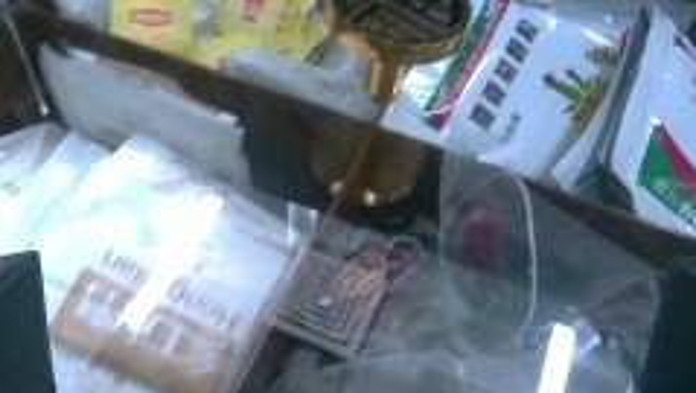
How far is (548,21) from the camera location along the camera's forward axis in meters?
0.232

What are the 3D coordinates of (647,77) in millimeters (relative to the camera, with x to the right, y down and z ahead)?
(85, -33, 193)

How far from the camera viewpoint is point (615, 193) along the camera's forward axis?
0.568ft

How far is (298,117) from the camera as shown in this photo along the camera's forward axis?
0.600ft

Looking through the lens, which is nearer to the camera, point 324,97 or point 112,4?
point 324,97

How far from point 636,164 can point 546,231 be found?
0.111 feet

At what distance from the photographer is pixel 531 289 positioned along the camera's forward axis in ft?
0.518

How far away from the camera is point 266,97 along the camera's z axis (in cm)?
18.3

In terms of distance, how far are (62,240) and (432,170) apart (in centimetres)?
10.0

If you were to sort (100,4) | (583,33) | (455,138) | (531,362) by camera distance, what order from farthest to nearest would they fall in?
(583,33) > (100,4) > (455,138) > (531,362)

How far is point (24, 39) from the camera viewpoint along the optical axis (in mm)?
197

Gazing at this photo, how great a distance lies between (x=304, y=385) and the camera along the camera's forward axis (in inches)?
5.45

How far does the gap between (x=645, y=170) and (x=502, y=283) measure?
0.176 ft

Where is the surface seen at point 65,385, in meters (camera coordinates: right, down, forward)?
(-0.067, 0.044, 0.140)

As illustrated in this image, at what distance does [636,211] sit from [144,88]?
137 millimetres

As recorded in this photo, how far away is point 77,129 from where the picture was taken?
0.202 meters

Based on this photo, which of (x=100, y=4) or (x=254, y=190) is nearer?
(x=254, y=190)
